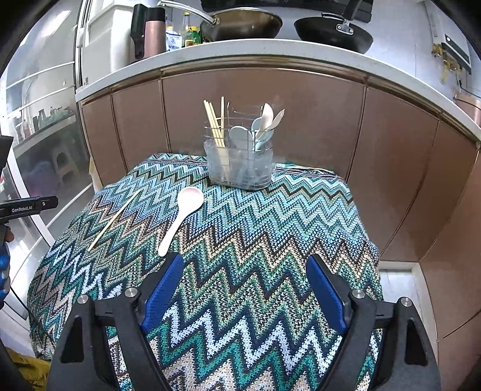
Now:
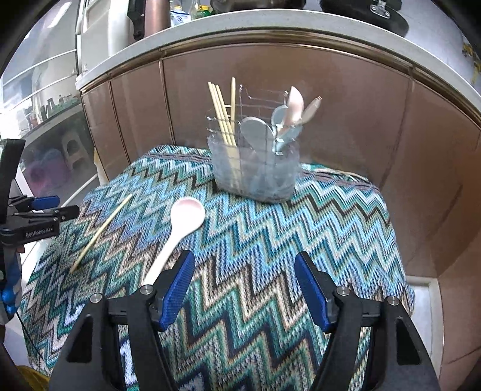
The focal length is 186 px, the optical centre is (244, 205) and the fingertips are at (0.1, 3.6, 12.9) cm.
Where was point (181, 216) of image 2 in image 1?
[186, 200]
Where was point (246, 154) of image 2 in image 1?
[233, 153]
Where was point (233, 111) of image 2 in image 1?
[222, 122]
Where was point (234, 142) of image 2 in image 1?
[223, 144]
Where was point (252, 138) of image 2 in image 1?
[238, 140]
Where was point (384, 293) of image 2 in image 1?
[347, 244]
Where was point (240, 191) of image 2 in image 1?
[229, 183]
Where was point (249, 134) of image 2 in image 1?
[235, 138]
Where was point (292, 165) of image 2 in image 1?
[268, 160]
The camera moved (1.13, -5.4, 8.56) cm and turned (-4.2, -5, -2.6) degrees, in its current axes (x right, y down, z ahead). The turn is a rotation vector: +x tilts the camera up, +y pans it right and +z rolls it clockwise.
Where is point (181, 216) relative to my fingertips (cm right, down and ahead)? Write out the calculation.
Same point in image 1: (186, 200)
Lens distortion: small
Without the rotation = (186, 200) rotated by (4.2, 5, 2.6) degrees = (204, 184)
Parallax in y = 184 - 216 = -32 px
Pixels from centre = 184 - 205 = -21 px
Depth = (focal length * move down - pixels from centre * move ahead) / parallax = (186 * (-5.4) - (-21) * 8.56) / (-32) = (-1004.4 - (-179.76)) / (-32) = -824.64 / (-32) = 25.8 cm
Right of the camera: about -9.2 cm
Down from the camera: about 1.6 cm
Offset = (right, down, depth) - fingertips = (-9.2, 1.6, 25.8) - (0.1, 3.6, 12.9) = (-9.3, -2.0, 12.9) cm
If I closed now, would that point be between the fingertips? no
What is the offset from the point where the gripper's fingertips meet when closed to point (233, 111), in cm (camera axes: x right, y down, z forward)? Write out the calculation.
Same point in image 1: (222, 122)
Lens distortion: small
Without the rotation = (222, 122) rotated by (4.2, 5, 2.6) degrees = (242, 105)
Parallax in x = 242 - 233 = 9 px, too small to triangulate
Depth: about 27.3 cm
Right of the camera: about -1.9 cm
Down from the camera: about -15.1 cm
Offset = (right, down, depth) - fingertips = (-1.9, -15.1, 27.3) - (0.1, 3.6, 12.9) = (-2.0, -18.7, 14.4) cm
If I closed now, would that point be between the fingertips? no
